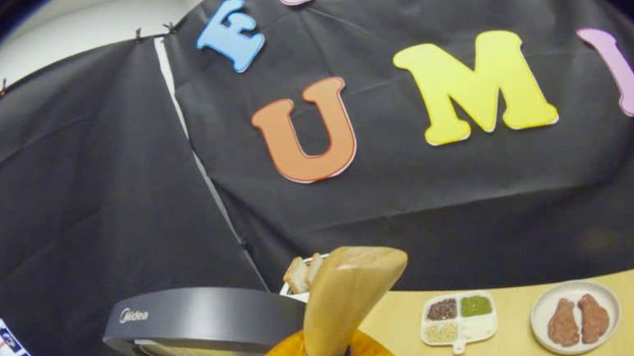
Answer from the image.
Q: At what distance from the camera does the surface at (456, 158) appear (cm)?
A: 57.6 cm
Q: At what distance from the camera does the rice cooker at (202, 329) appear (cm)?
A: 10.1 cm
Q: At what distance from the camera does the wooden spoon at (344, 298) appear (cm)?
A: 8.6 cm
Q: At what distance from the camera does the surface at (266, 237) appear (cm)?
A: 89.3 cm
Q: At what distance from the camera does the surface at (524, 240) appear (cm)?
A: 49.7 cm
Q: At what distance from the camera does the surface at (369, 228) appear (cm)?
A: 71.4 cm
